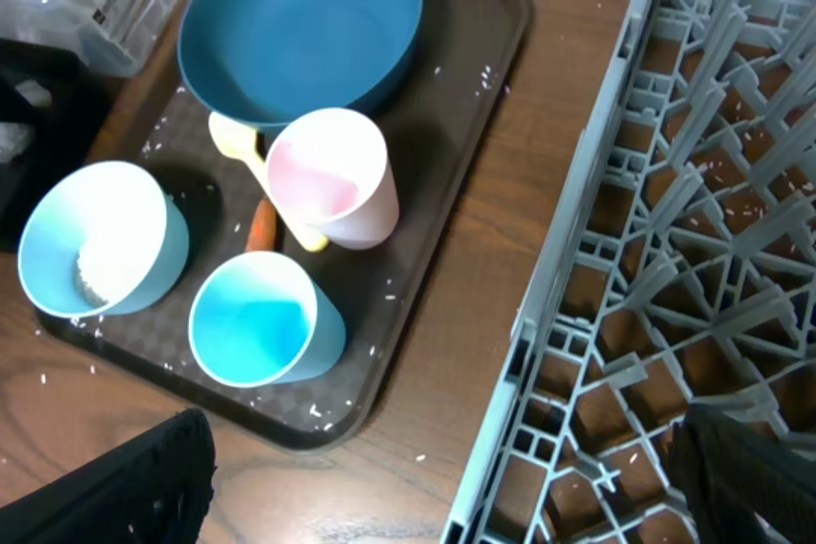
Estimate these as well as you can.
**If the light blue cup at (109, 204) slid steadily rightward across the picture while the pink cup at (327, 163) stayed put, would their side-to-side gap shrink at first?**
yes

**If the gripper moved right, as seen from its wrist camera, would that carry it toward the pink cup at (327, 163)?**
no

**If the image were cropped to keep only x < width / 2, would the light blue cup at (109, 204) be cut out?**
no

